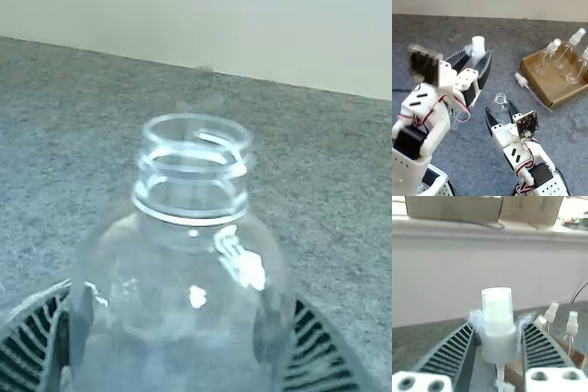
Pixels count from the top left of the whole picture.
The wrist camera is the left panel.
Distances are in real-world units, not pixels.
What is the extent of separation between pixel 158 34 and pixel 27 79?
0.134m

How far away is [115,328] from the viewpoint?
10.5 cm

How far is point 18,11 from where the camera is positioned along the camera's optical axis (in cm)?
56.6

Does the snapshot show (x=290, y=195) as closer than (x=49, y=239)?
No

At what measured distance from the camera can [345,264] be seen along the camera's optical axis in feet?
0.946

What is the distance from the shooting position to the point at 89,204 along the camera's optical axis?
13.05 inches

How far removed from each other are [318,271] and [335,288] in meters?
0.013

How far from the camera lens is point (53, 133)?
0.407 m

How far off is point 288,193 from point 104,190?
12.0 cm

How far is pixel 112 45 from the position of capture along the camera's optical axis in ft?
1.742

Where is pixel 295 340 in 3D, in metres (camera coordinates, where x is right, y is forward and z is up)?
(0.020, 0.108, -0.029)

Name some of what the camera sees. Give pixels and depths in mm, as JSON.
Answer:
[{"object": "bottle", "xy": [183, 299], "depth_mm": 102}]

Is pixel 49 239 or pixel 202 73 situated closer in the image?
pixel 49 239

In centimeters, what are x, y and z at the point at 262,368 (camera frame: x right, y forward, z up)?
(1.3, 10.5, -3.4)

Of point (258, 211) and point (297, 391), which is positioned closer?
point (297, 391)

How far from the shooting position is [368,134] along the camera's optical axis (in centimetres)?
39.5

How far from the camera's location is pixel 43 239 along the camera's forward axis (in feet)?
1.002

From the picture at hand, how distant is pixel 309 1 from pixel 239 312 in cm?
37.7
